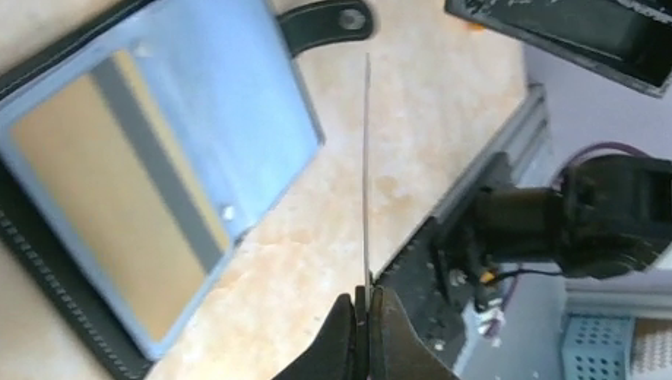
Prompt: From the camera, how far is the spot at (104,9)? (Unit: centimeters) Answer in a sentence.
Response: Looking through the camera, the spot at (104,9) is about 21.8 centimeters away.

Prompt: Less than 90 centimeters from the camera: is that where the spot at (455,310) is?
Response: yes

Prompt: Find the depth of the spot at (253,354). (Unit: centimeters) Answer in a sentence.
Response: The estimated depth of the spot at (253,354) from the camera is 27.8 centimeters.

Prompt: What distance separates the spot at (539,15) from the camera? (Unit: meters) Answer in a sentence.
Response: Seen from the camera, the spot at (539,15) lies at a depth of 0.211 meters.

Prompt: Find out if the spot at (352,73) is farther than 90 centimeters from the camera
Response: no

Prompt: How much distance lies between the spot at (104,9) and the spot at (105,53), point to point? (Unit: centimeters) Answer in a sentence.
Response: The distance from the spot at (104,9) to the spot at (105,53) is 2.1 centimeters.

